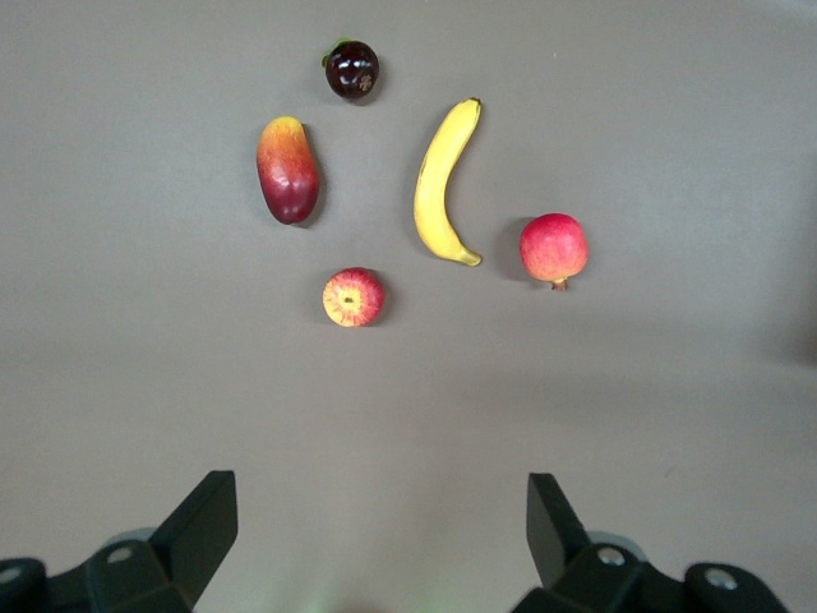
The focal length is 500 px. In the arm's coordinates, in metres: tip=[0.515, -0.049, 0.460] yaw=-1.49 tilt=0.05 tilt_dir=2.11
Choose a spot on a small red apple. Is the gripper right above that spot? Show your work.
Small red apple: at (352, 293)
Where the gripper would land: (420, 320)
Error right in the picture ≈ -0.075 m
Error up in the picture ≈ 0.041 m
Picture right, in the arm's axes = (cos(yaw), sin(yaw)) = (cos(-1.49), sin(-1.49)) = (0.081, -0.997)
Picture up, in the arm's axes = (-sin(yaw), cos(yaw)) = (0.997, 0.081)
Move = error right × picture right + error up × picture up = -0.075 × (0.081, -0.997) + 0.041 × (0.997, 0.081) = (0.035, 0.078) m
Goal = tip + move = (0.515, -0.049) + (0.035, 0.078) = (0.550, 0.029) m
Length of the move = √(0.035² + 0.078²) = 0.085 m
Lined up (within 0.02 m)? 0.085 ≥ 0.02, so no
